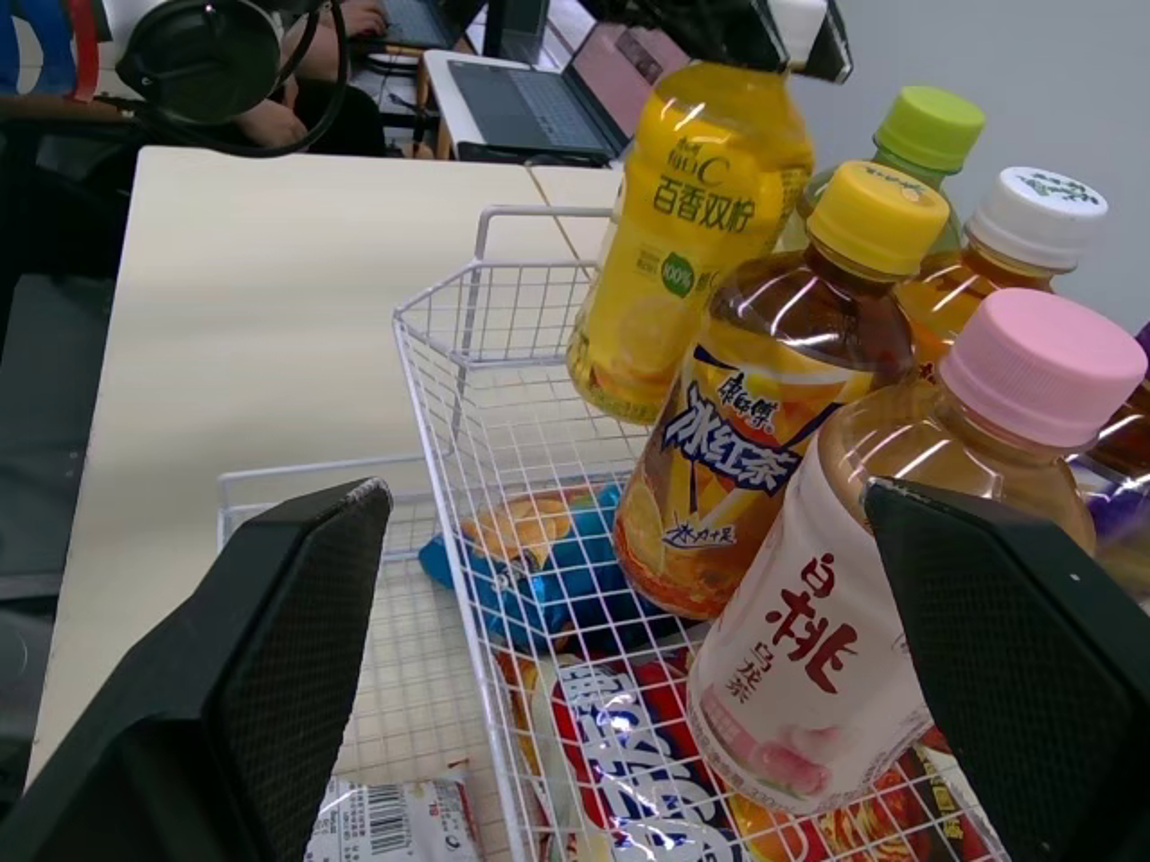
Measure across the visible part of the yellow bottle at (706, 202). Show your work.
Real span ≈ 13.7 cm
Edge pixels: (636, 422), (749, 70)
Span in the image = √((749 - 636)² + (422 - 70)²) = 370 px
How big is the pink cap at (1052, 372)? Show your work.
Real span ≈ 3.2 cm
Edge pixels: (970, 320), (1112, 411)
Span in the image = √((1112 - 970)² + (411 - 320)²) = 169 px
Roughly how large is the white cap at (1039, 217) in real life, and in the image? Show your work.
Real span ≈ 3.3 cm
Edge pixels: (992, 190), (1087, 245)
Span in the image = √((1087 - 992)² + (245 - 190)²) = 110 px
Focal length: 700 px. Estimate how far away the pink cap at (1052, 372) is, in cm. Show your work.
Depth = focal length × real span / span in the image = 700 × 3.2 / 169 = 13.3 cm
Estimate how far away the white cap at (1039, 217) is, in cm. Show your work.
Depth = focal length × real span / span in the image = 700 × 3.3 / 110 = 21.0 cm
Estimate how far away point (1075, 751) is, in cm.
6.3
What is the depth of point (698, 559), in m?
0.249
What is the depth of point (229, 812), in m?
0.061
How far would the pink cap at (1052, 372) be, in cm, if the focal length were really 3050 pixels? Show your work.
Depth = focal length × real span / span in the image = 3050 × 3.2 / 169 = 57.8 cm
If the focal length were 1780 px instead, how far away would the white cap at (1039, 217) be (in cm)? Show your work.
Depth = focal length × real span / span in the image = 1780 × 3.3 / 110 = 53.4 cm
